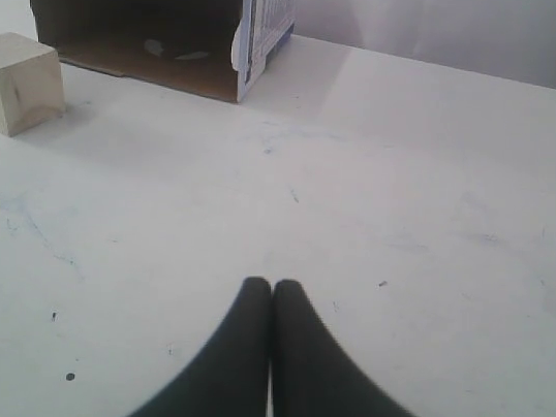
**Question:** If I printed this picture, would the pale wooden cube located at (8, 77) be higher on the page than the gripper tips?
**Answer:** yes

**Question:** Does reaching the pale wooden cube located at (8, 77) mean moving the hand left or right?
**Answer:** left

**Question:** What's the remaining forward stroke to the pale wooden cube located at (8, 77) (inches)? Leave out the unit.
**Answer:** 12.8

